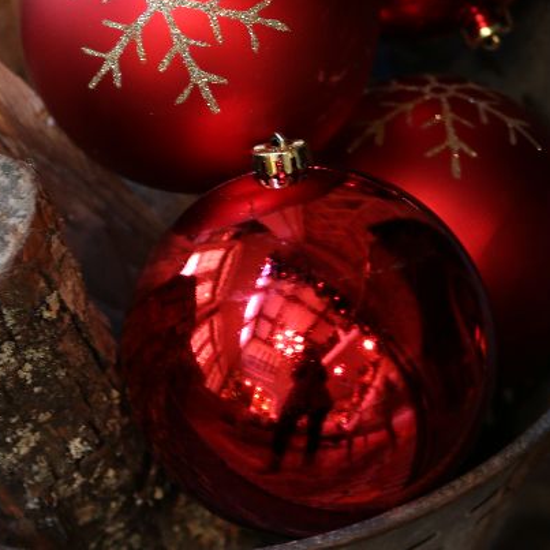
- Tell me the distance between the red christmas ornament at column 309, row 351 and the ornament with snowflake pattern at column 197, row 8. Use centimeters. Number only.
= 12.6
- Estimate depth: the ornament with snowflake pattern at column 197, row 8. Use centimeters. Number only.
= 64.6
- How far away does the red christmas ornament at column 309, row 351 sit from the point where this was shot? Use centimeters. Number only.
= 60.7
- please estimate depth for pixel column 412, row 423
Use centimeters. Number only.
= 61.7
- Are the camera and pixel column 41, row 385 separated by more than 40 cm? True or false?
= true
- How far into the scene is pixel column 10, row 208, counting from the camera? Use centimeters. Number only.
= 60.3
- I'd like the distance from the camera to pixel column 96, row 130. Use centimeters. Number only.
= 68.0
